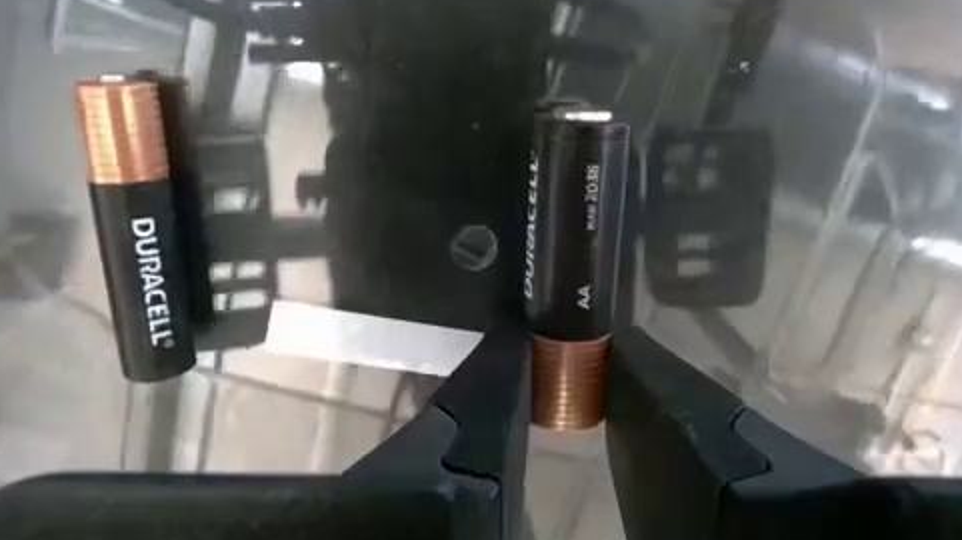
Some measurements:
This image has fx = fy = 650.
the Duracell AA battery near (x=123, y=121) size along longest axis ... 0.041 metres.
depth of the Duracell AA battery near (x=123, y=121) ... 0.079 metres.
